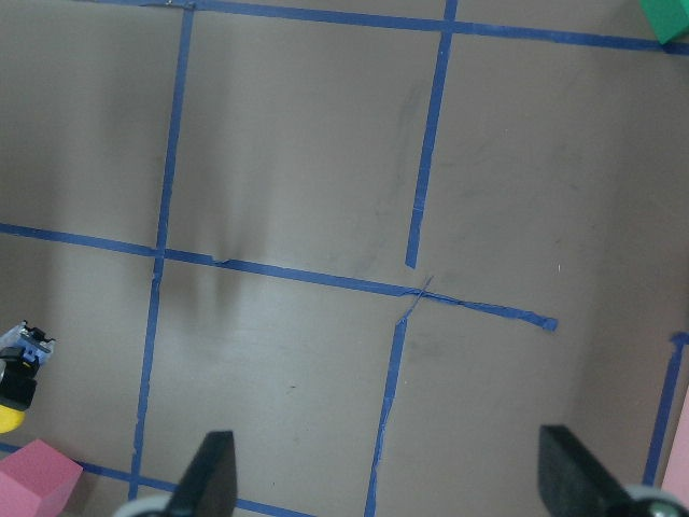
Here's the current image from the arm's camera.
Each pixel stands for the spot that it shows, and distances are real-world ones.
the point at (603, 382)–the point at (134, 214) distance = 0.464m
line length the point at (666, 225) to the point at (313, 84) = 0.331m
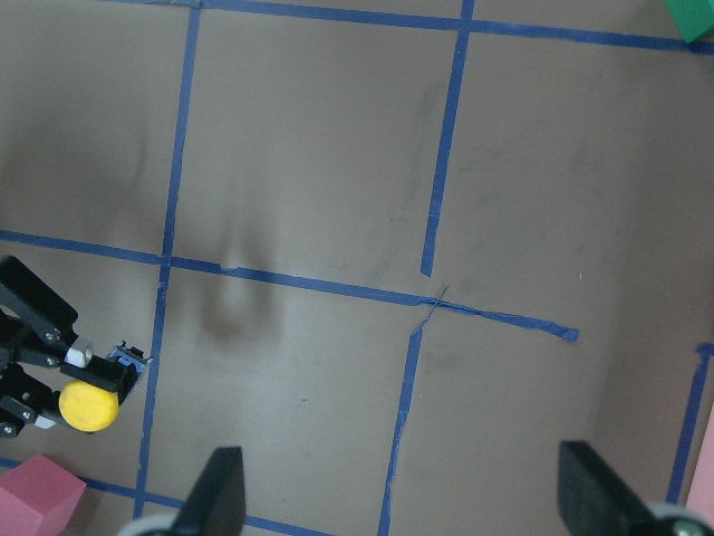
the point at (484, 309)–the point at (649, 27) distance = 0.264m
line length the point at (384, 236) to the point at (162, 191) = 0.213m
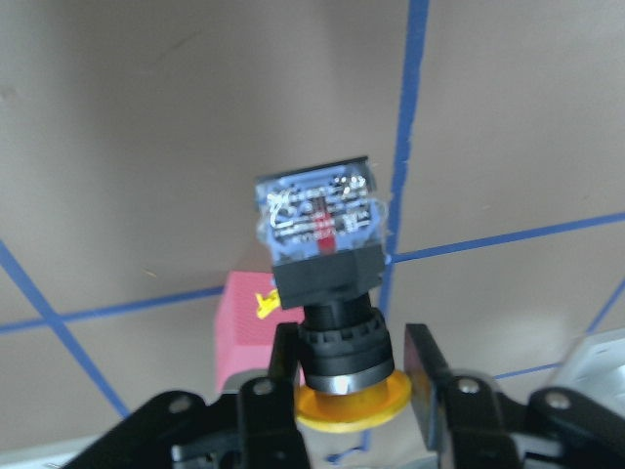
the point at (116, 120)–the point at (520, 299) distance = 0.417m
line length the point at (397, 406) to the point at (562, 93) = 0.237m
